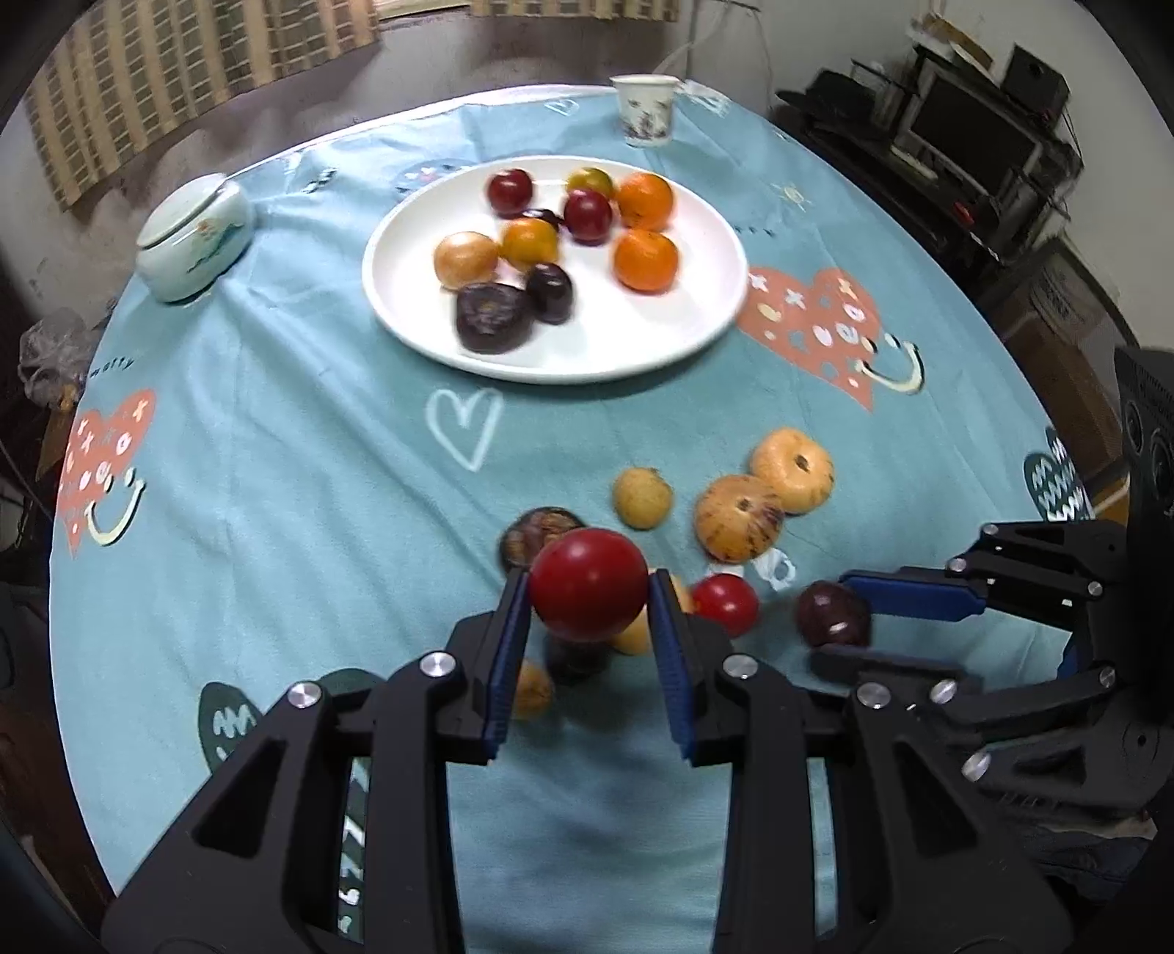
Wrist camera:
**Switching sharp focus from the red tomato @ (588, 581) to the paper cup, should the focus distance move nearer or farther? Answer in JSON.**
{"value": "farther"}

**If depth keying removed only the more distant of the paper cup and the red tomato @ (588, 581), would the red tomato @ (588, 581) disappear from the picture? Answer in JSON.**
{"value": "no"}

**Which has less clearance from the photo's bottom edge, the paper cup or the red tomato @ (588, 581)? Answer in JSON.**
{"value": "the red tomato"}

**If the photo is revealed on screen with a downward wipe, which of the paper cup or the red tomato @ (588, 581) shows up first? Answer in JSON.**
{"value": "the paper cup"}

